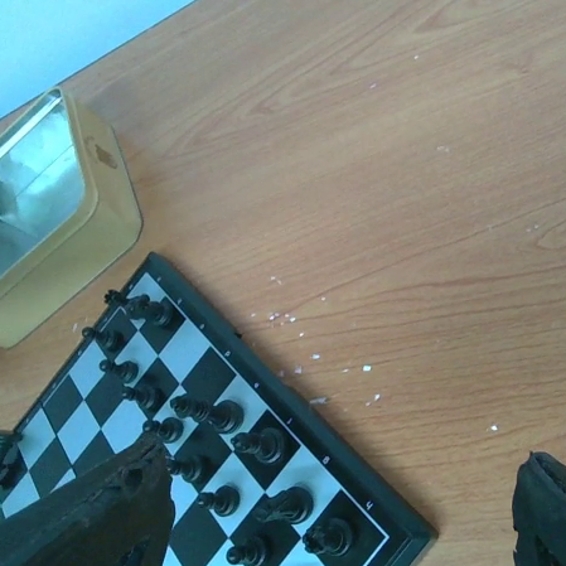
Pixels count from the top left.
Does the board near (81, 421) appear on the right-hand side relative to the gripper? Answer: no
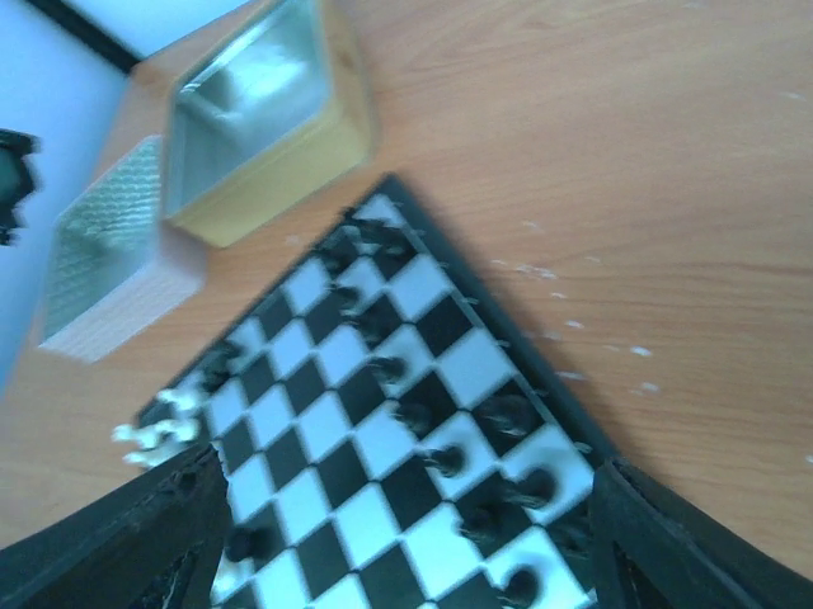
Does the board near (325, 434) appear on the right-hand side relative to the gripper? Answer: no
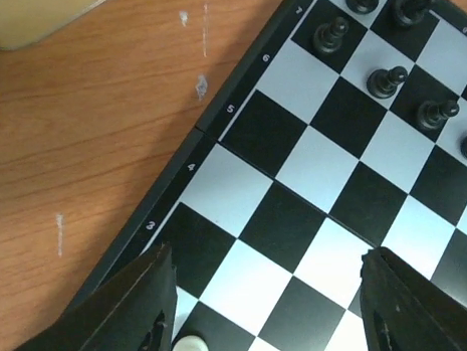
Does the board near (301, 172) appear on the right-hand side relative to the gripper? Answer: yes
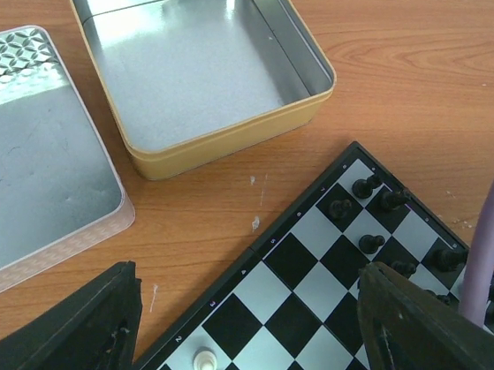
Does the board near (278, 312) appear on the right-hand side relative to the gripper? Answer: yes
